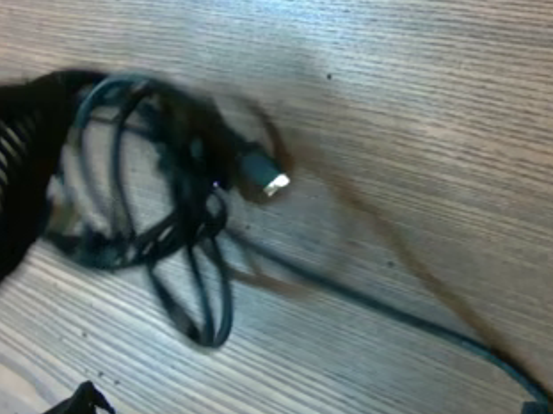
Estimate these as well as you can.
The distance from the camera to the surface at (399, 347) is 274 mm.
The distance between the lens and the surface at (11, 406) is 485 mm.
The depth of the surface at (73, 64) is 356 mm.
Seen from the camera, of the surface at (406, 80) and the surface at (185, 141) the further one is the surface at (185, 141).
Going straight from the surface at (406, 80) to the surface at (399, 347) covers 125 mm.
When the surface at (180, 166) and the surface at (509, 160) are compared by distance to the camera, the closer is the surface at (509, 160).
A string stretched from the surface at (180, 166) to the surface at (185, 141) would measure 14 mm.
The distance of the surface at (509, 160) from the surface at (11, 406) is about 443 mm.
